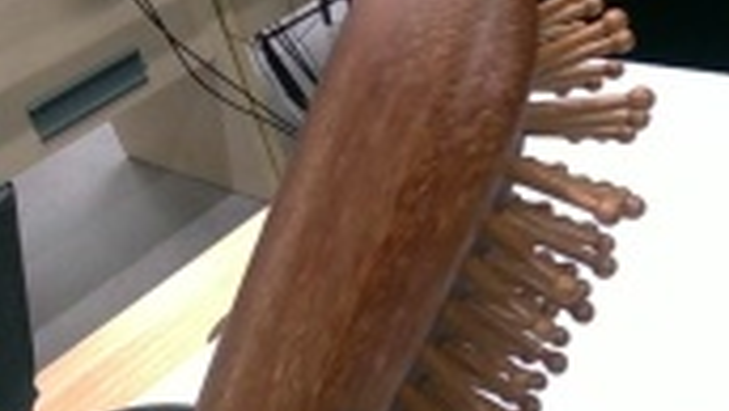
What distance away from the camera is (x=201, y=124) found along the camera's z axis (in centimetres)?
179.6

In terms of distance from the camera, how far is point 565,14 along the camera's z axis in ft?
0.42

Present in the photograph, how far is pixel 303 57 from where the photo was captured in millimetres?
1729

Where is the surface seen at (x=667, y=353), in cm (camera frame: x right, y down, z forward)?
(10.8, 5.2, 33.1)

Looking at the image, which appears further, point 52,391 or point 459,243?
point 52,391

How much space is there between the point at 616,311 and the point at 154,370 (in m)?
0.21

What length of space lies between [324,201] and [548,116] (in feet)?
0.11

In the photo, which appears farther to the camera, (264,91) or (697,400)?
(264,91)

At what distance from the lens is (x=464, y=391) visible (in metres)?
0.12

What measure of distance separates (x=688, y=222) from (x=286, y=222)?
29.9 cm

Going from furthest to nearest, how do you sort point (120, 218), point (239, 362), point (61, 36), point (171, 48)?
point (120, 218)
point (171, 48)
point (61, 36)
point (239, 362)

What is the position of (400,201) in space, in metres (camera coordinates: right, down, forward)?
(0.004, -0.001, 0.100)

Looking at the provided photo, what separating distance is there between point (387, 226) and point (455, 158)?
0.01 meters

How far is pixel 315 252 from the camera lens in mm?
115

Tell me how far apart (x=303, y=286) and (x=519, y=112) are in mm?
37

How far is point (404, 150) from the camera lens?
10.0 centimetres

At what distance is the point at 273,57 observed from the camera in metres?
1.67

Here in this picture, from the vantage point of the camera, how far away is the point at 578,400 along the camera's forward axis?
324mm

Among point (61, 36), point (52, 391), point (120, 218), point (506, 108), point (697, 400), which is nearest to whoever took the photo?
point (506, 108)

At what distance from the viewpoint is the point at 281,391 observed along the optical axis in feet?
0.39

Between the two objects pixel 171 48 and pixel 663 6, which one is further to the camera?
pixel 171 48

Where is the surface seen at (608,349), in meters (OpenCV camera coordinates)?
(0.089, 0.053, 0.341)
